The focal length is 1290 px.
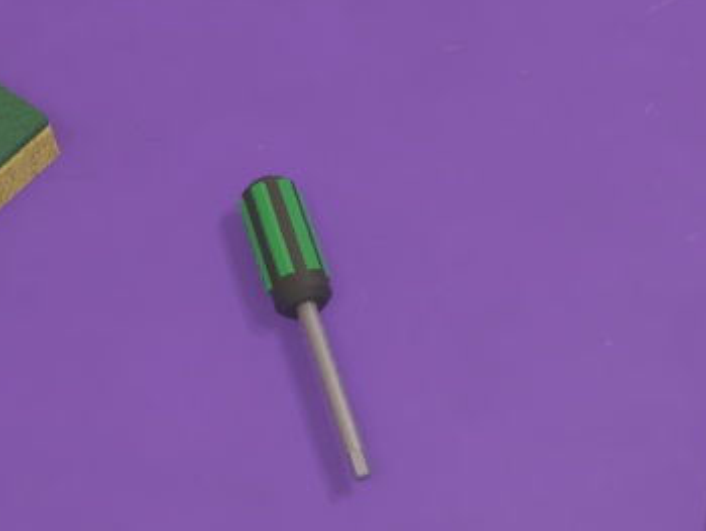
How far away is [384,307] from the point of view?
20.46 inches

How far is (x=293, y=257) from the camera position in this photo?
504 millimetres

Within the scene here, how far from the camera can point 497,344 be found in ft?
1.68

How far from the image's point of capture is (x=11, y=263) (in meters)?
0.53

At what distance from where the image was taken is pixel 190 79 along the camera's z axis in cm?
58.0

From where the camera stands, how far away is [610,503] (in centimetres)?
47.6

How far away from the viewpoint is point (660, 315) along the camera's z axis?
0.52 metres

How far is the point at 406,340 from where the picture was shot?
0.51 m
